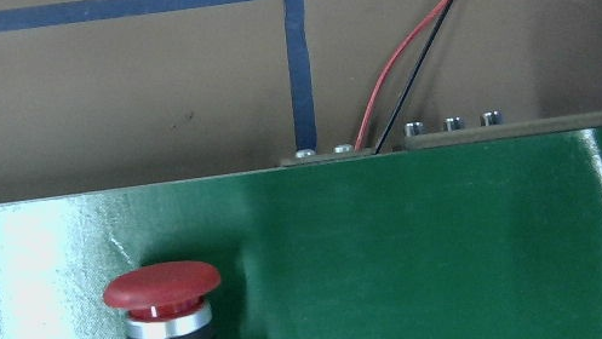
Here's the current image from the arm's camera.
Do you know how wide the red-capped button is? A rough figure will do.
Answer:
For the red-capped button, the width is 0.02 metres.
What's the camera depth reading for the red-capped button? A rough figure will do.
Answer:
The range from the camera to the red-capped button is 0.19 metres.
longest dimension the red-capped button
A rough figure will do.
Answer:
End to end, the red-capped button spans about 0.04 metres.
